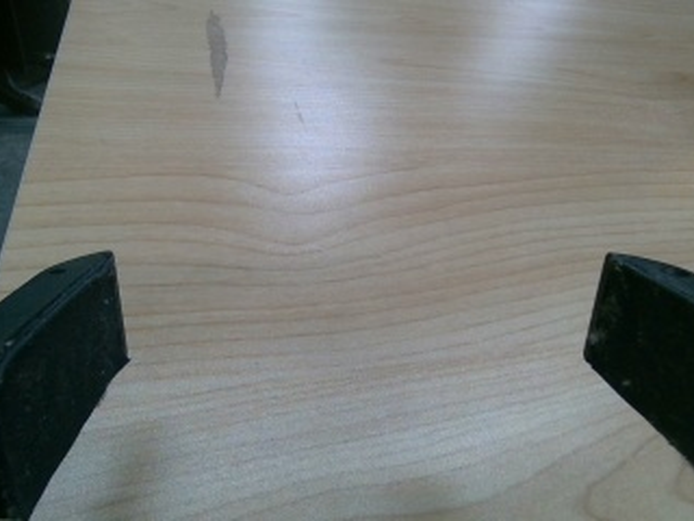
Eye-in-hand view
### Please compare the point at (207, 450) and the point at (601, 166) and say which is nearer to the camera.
point at (207, 450)

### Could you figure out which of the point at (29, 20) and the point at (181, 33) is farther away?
point at (29, 20)

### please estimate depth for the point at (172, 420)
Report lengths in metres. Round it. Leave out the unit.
0.13

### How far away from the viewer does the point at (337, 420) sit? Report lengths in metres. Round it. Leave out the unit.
0.14

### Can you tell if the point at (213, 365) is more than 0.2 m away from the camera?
no

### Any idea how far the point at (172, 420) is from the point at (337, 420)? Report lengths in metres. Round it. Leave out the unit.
0.05

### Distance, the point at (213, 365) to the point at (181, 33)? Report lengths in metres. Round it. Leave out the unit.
0.21

